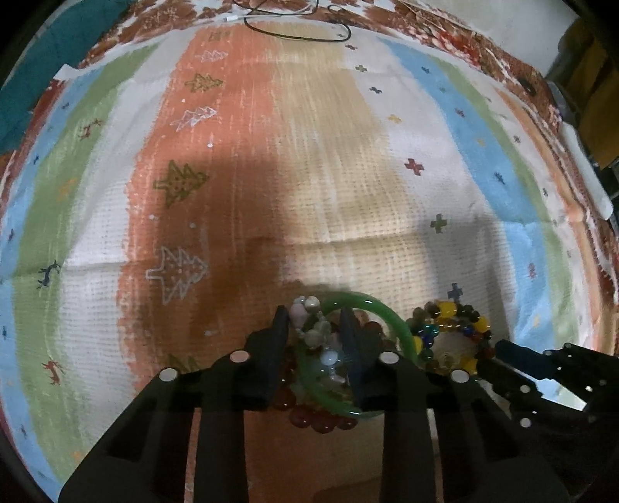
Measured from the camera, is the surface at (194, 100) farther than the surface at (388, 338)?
Yes
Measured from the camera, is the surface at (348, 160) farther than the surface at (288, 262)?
Yes
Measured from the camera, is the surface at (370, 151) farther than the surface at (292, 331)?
Yes
